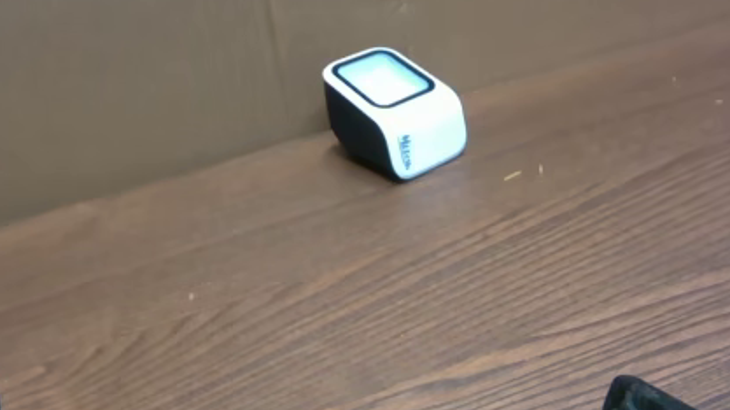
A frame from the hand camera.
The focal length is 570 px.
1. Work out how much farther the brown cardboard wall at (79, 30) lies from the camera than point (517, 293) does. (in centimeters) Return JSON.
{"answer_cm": 14.4}
